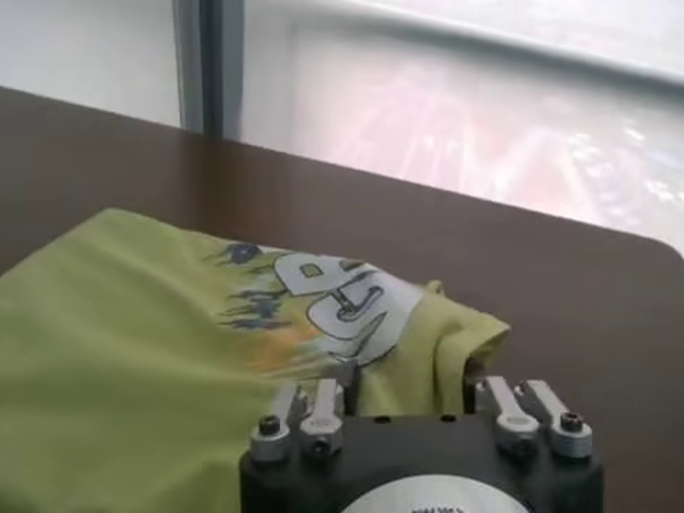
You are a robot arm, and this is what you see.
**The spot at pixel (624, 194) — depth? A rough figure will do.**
Estimated at 0.64 m.

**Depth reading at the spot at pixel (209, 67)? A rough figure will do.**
Maybe 0.74 m.

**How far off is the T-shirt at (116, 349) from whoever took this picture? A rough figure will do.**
Depth: 0.28 m.

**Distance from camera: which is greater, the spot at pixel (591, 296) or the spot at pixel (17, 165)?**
It would be the spot at pixel (17, 165).

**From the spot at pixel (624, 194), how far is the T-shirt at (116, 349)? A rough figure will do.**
Somewhere around 0.67 m.

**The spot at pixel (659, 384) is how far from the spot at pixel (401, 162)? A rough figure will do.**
Estimated: 0.51 m.

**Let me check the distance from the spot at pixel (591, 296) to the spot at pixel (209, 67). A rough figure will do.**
roughly 0.64 m

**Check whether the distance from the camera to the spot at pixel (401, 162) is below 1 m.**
Yes.

